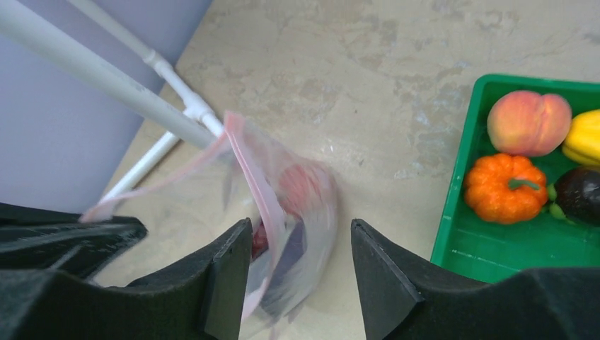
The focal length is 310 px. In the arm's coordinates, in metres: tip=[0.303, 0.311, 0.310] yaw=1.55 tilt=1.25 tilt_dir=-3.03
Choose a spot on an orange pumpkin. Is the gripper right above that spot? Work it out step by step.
Orange pumpkin: pixel (505, 182)
Spot straight below the gripper: (380, 277)
Gap right in the picture ≈ 0.151 m
Gap up in the picture ≈ 0.089 m
Picture right, in the arm's axes = (cos(yaw), sin(yaw)) = (cos(1.55), sin(1.55)) = (0.021, 1.000)
Picture up, in the arm's axes = (-sin(yaw), cos(yaw)) = (-1.000, 0.021)
Move = gap right × picture right + gap up × picture up = 0.151 × (0.021, 1.000) + 0.089 × (-1.000, 0.021) = (-0.086, 0.153) m
Target = tip + move = (0.303, 0.311) + (-0.086, 0.153) = (0.217, 0.464) m
Length of the move = √((-0.086)² + 0.153²) = 0.176 m
Lined up (within 0.02 m)? 0.176 ≥ 0.02, so no
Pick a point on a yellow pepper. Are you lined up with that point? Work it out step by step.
Yellow pepper: pixel (581, 141)
Spot straight below the gripper: (380, 277)
Gap right in the picture ≈ 0.233 m
Gap up in the picture ≈ 0.128 m
Picture right, in the arm's axes = (cos(yaw), sin(yaw)) = (cos(1.55), sin(1.55)) = (0.021, 1.000)
Picture up, in the arm's axes = (-sin(yaw), cos(yaw)) = (-1.000, 0.021)
Move = gap right × picture right + gap up × picture up = 0.233 × (0.021, 1.000) + 0.128 × (-1.000, 0.021) = (-0.123, 0.236) m
Target = tip + move = (0.303, 0.311) + (-0.123, 0.236) = (0.180, 0.547) m
Length of the move = √((-0.123)² + 0.236²) = 0.266 m
Lined up (within 0.02 m)? 0.266 ≥ 0.02, so no
